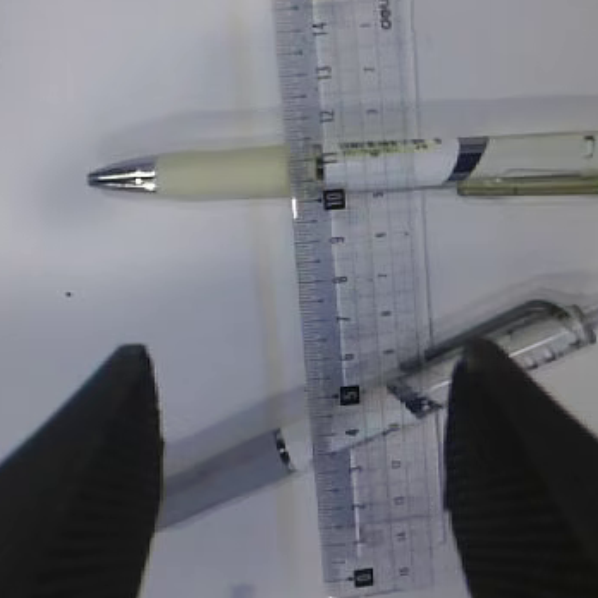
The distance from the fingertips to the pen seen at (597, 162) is 11.7 cm.
